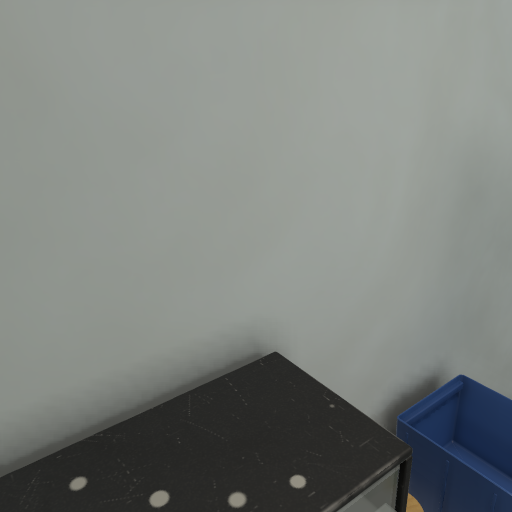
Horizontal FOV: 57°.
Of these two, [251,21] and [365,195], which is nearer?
[251,21]

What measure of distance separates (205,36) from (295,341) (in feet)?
0.989

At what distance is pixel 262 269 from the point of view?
1.429 feet

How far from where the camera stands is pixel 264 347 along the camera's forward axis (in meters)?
0.468

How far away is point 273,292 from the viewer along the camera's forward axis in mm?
453

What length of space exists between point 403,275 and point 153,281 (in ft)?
1.092

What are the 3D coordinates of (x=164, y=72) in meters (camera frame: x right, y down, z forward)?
(-0.064, -0.127, 0.327)

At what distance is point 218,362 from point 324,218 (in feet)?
0.565

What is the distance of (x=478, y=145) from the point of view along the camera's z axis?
592mm

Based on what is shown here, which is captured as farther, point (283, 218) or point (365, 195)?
point (365, 195)

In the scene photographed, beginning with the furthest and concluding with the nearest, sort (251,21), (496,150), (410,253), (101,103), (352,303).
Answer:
(496,150), (410,253), (352,303), (251,21), (101,103)

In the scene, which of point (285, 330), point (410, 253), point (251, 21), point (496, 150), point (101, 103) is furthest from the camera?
point (496, 150)

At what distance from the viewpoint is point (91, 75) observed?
300mm

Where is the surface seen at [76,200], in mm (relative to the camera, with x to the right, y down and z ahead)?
(-121, -37, 317)

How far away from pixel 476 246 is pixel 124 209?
52.1 centimetres

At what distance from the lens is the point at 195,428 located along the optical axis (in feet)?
1.192

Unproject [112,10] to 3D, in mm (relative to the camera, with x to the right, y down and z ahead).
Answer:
(-90, -154, 296)

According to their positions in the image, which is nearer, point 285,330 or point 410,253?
point 285,330

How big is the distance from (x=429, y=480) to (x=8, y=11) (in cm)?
64.5

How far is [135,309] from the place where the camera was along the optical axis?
14.50 inches

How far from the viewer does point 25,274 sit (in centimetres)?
31.1

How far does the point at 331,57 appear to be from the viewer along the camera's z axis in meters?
0.411

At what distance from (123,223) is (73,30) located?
127mm
